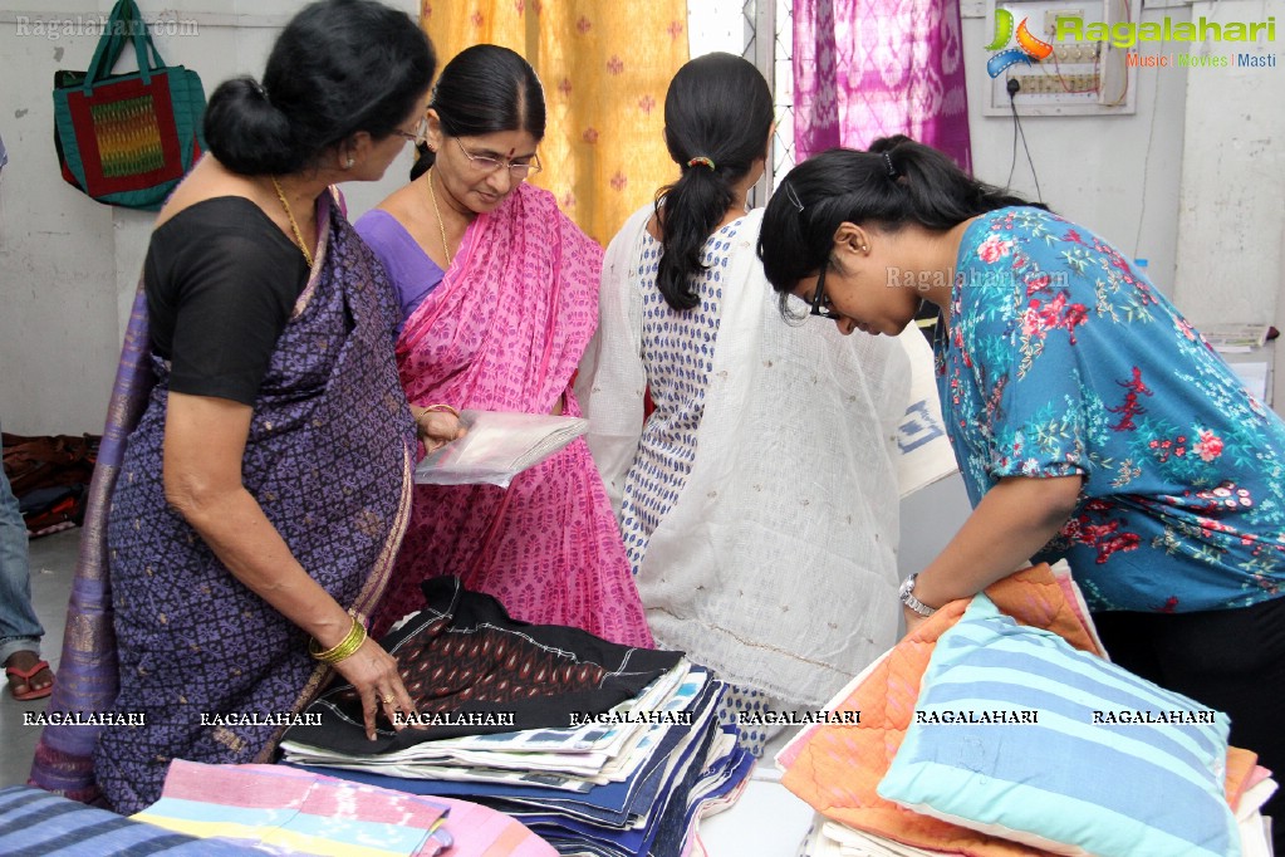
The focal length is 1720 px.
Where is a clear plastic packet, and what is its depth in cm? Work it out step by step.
Position in the image: (498, 447)
Edges: (415, 473), (588, 420)
Size in pixels = √((588 - 415)² + (473 - 420)²) = 181 px
True size ≈ 26.4 cm
Depth = focal length · true size / size in pixels = 1720 · 26.4 / 181 = 250.9 cm
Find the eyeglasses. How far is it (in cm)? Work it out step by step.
Position in the image: (496, 163)
Edges: (460, 151), (539, 171)
Size in pixels = √((539 - 460)² + (171 - 151)²) = 81 px
True size ≈ 13.3 cm
Depth = focal length · true size / size in pixels = 1720 · 13.3 / 81 = 282.4 cm
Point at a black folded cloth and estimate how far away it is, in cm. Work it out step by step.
Position in the image: (485, 677)
Edges: (288, 731), (681, 654)
Size in pixels = √((681 - 288)² + (731 - 654)²) = 400 px
True size ≈ 52.8 cm
Depth = focal length · true size / size in pixels = 1720 · 52.8 / 400 = 227.0 cm
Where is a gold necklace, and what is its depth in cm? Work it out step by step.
Position in the image: (439, 216)
Edges: (428, 169), (450, 267)
Size in pixels = √((450 - 428)² + (267 - 169)²) = 100 px
True size ≈ 16.7 cm
Depth = focal length · true size / size in pixels = 1720 · 16.7 / 100 = 287.2 cm
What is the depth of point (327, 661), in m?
2.28
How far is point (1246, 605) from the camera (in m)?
2.31
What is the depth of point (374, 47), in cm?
225.4
